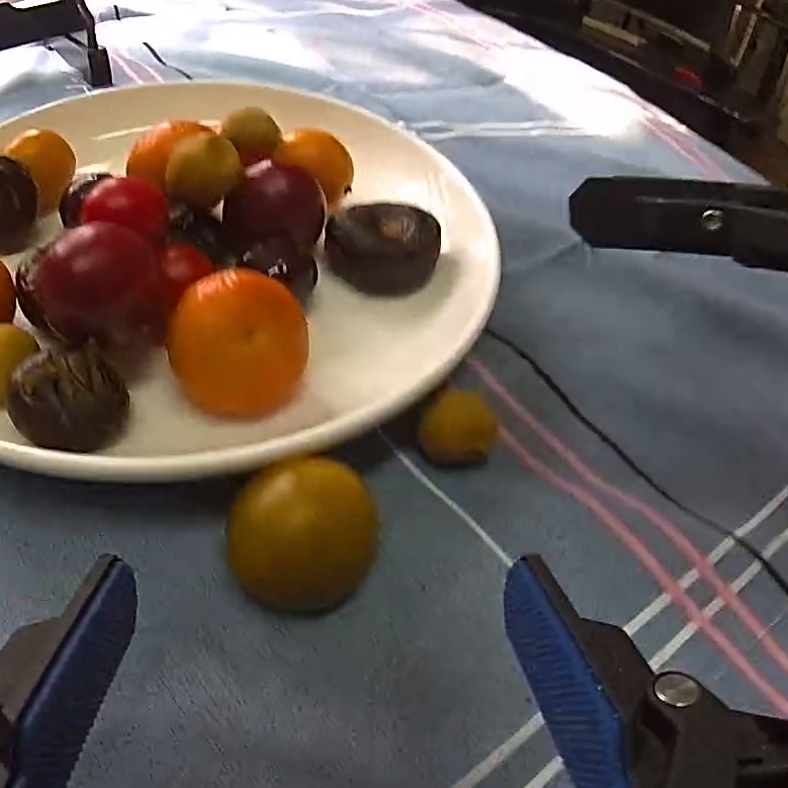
Input: which is smaller irl, the larger yellow-green fruit at column 301, row 533 or the smaller yellow fruit at column 458, row 427
Output: smaller yellow fruit
Input: Would a person carrying the larger yellow-green fruit at column 301, row 533 over to the smaller yellow fruit at column 458, row 427 have to move it toward the right or the left side of the photo?
Output: right
Input: In the displayed image, does the larger yellow-green fruit at column 301, row 533 lie down or up relative to the large orange at column 238, row 341?
Output: down
Input: which way does the smaller yellow fruit at column 458, row 427 need to move to get to the large orange at column 238, row 341? left or right?
Output: left
Input: is a 1 inch opening between the fingers too small for the large orange at column 238, row 341? Yes or no?
Output: yes
